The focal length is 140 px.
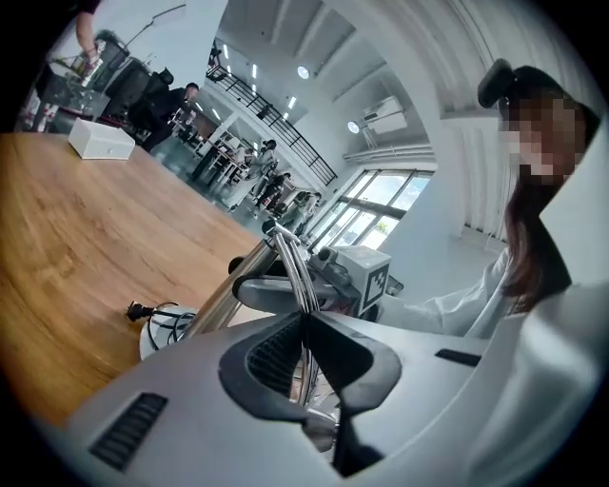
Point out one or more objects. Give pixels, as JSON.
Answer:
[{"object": "arm rods", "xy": [291, 266]}]

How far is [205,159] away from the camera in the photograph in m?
2.23

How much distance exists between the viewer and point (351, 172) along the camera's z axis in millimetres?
5921

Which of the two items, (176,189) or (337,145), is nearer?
(176,189)

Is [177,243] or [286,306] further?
[177,243]

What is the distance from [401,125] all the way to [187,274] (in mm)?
5782

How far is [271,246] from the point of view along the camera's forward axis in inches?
5.07

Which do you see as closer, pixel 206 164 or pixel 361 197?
pixel 206 164

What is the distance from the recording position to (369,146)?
5074mm

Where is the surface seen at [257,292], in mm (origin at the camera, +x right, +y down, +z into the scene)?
(-40, 42, 116)

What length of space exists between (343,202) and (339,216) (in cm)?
85.7

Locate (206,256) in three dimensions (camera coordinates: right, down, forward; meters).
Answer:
(-0.306, 0.042, 0.394)

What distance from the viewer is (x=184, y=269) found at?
0.29 meters

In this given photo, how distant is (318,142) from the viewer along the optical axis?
558.6cm

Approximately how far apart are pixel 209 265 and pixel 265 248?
35.5cm

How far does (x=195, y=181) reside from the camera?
2332 millimetres

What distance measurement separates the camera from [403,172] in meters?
4.06

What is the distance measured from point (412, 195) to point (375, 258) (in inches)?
183.44
